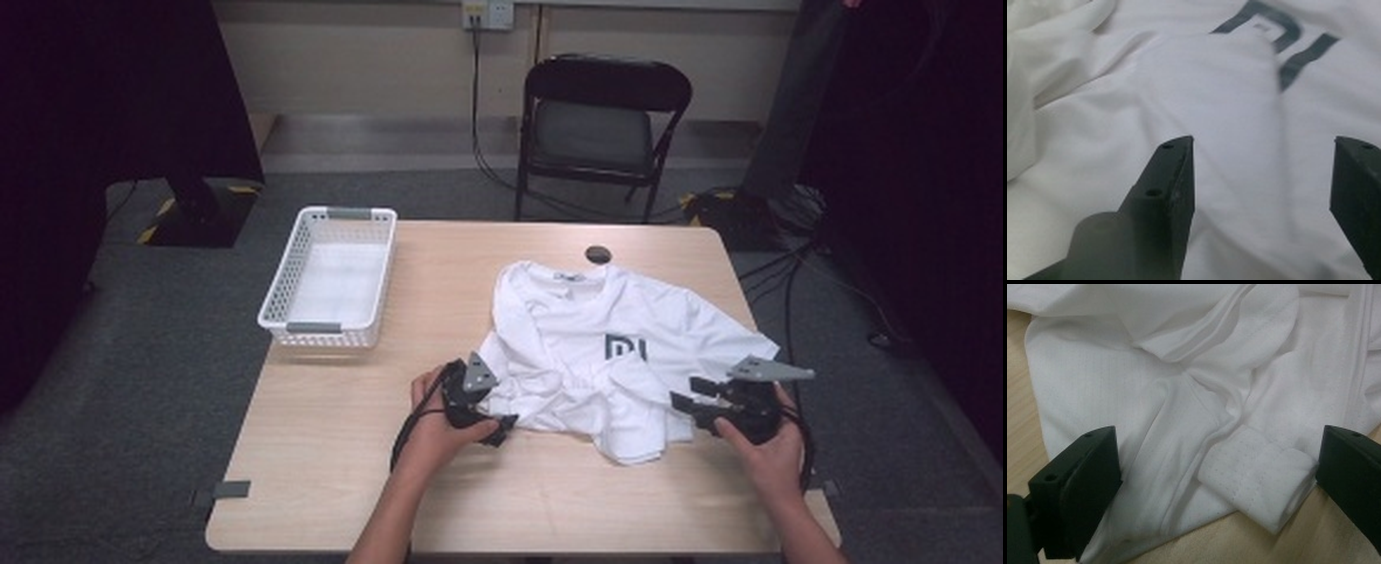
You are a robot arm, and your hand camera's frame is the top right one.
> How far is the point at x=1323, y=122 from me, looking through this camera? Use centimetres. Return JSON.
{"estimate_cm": 15.9}
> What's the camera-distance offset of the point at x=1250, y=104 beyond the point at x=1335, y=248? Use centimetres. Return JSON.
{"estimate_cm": 5.6}
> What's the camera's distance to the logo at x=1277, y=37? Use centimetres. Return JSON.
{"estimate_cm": 19.7}
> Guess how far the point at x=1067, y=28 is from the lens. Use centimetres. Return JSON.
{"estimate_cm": 22.6}
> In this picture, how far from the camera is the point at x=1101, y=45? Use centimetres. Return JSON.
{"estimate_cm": 22.4}
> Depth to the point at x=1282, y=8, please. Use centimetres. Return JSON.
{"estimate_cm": 21.1}
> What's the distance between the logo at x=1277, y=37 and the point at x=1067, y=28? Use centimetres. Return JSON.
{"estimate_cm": 12.9}
